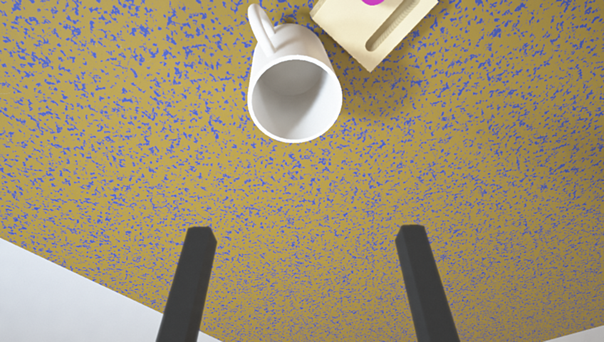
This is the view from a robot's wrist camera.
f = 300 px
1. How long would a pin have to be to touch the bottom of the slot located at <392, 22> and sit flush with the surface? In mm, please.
approx. 16 millimeters
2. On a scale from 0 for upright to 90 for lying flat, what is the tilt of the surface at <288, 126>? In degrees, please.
approx. 0°
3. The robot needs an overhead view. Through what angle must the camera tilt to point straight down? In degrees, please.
approx. 39°
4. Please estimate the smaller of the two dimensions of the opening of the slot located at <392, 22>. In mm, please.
approx. 15 millimeters
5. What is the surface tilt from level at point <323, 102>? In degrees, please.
approx. 90°
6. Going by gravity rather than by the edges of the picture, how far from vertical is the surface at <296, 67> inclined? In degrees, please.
approx. 90°
